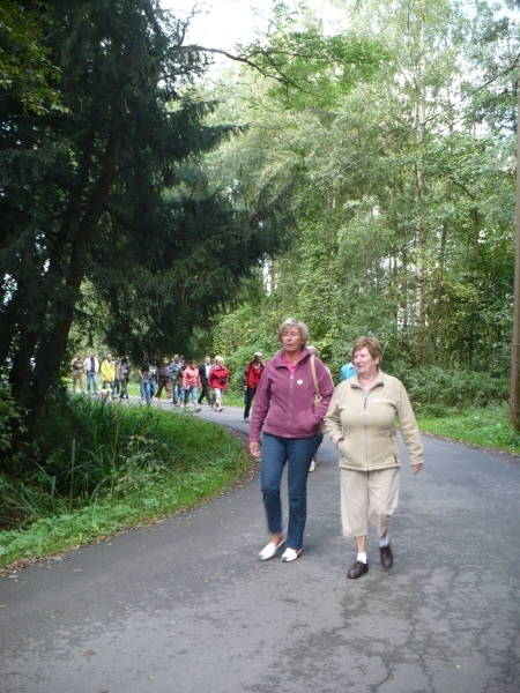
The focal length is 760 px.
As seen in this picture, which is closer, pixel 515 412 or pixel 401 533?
pixel 401 533

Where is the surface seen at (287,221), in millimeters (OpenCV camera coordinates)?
(459, -2118, 12836)

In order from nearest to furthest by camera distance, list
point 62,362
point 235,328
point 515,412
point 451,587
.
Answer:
point 451,587 → point 62,362 → point 515,412 → point 235,328

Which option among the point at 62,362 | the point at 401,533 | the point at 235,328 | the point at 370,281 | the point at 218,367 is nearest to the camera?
the point at 401,533

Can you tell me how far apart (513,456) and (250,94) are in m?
22.6

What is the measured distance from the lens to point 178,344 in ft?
43.5

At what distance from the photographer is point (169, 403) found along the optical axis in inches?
1214

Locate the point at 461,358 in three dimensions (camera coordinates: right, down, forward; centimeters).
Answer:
(804, 48, 3031)

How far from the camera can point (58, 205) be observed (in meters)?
12.1

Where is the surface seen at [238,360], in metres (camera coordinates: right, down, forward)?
(-1.05, 0.71, 37.28)

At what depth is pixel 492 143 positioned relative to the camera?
2377cm

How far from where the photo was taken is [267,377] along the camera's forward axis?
6605mm

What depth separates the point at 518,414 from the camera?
17.0 meters

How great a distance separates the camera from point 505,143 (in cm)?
2178

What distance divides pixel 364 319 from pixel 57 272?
19764mm

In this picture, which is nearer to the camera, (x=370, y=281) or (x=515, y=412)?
(x=515, y=412)

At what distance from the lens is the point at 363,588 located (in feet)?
18.6

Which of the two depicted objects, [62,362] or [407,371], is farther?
[407,371]

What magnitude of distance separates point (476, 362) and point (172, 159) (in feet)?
66.1

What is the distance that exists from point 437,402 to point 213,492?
17809mm

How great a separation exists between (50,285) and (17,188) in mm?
1402

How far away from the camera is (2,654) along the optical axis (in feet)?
14.3

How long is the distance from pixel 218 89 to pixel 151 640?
12016mm
